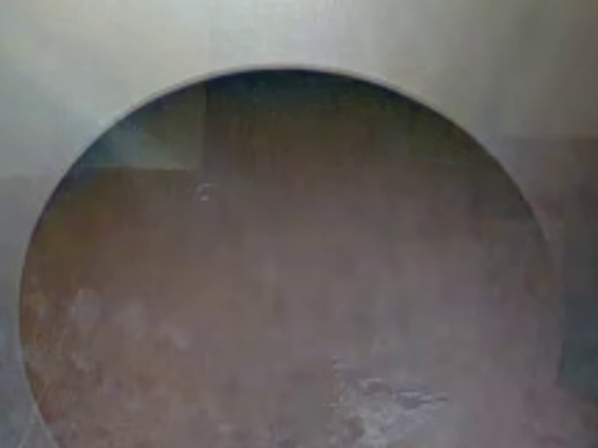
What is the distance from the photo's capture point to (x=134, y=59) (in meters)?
0.074

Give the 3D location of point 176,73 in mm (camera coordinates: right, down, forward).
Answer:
(-10, -12, 74)

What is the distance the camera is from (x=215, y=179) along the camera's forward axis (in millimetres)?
76

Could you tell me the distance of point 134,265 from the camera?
0.078 meters

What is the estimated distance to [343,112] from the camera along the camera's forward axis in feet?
0.244

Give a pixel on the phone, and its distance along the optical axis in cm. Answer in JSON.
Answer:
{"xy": [285, 360], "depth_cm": 8.0}

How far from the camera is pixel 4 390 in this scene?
8.1cm

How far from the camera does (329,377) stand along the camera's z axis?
3.17 inches

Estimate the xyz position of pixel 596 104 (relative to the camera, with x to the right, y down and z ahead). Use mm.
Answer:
(24, -10, 74)

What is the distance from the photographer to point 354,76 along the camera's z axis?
7.4 centimetres

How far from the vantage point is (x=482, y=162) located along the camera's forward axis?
0.075m

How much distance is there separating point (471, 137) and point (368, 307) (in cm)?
1.7

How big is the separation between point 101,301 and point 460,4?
1.53 inches
